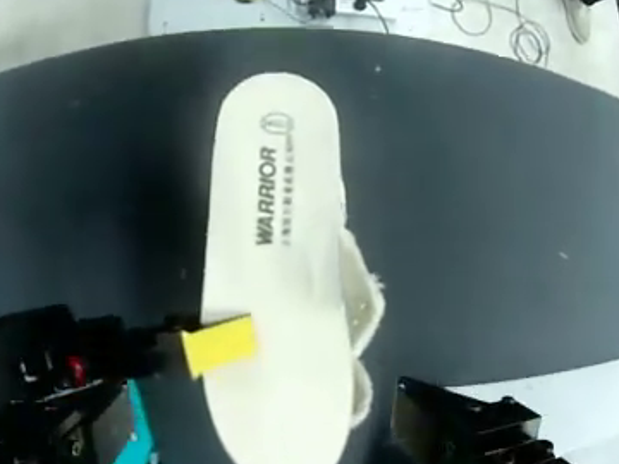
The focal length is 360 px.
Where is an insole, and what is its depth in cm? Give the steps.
Pixel: (277, 251)
Edges: (206, 284), (342, 281)
Size in the image = √((342 − 206)² + (284 − 281)²) = 136 px
Real size ≈ 7.1 cm
Depth = focal length × real size / size in the image = 360 × 7.1 / 136 = 18.8 cm
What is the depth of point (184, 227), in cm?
35.2
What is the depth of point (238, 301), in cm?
19.0
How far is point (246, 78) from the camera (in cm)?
30.1
